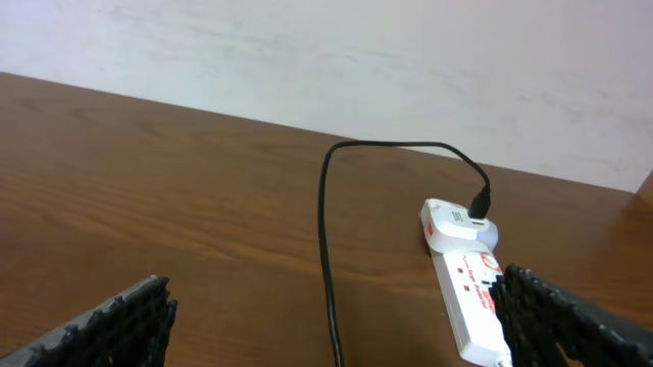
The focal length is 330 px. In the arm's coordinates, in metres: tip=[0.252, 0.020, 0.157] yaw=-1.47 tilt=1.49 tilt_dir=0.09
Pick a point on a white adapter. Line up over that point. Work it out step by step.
White adapter: at (455, 221)
Going straight down, the gripper lands: below the picture
Offset right in the picture ≈ 0.152 m
Offset up in the picture ≈ 0.212 m
Picture right, in the arm's axes = (cos(yaw), sin(yaw)) = (cos(-1.47), sin(-1.47)) = (0.101, -0.995)
Picture up, in the arm's axes = (-sin(yaw), cos(yaw)) = (0.995, 0.101)
Move = offset right × picture right + offset up × picture up = 0.152 × (0.101, -0.995) + 0.212 × (0.995, 0.101) = (0.226, -0.130) m
Target = tip + move = (0.252, 0.020) + (0.226, -0.130) = (0.478, -0.110) m
Length of the move = √(0.226² + (-0.130)²) = 0.261 m
Lined up before moving (within 0.02 m)? 0.261 ≥ 0.02, so no
